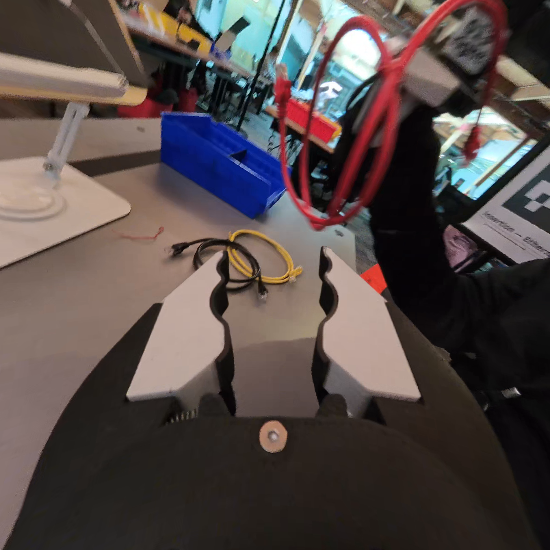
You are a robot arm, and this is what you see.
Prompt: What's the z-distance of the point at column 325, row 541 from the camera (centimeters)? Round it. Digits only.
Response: 4

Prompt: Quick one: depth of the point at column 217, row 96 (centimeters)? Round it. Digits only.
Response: 365

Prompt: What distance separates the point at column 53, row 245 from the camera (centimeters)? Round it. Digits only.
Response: 29

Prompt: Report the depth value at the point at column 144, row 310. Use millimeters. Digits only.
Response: 292

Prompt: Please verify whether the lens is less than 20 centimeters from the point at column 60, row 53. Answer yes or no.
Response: No

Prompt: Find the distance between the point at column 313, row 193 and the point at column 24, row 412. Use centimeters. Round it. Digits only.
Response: 315

